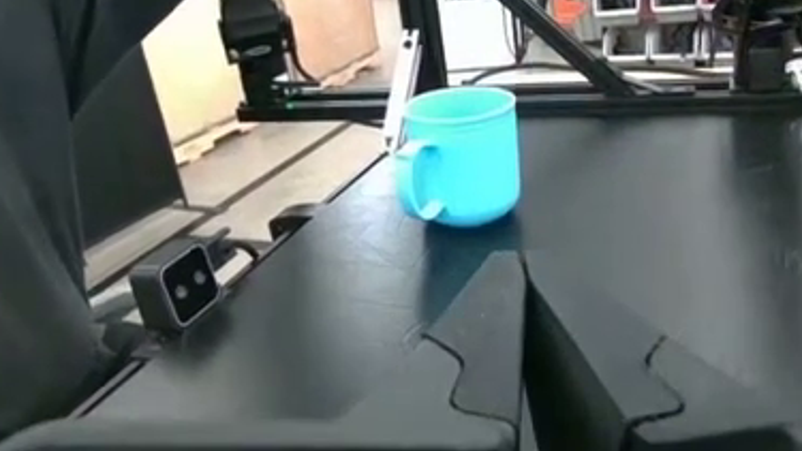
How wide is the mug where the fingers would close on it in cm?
9.5 cm.

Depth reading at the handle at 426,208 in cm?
51.7 cm.

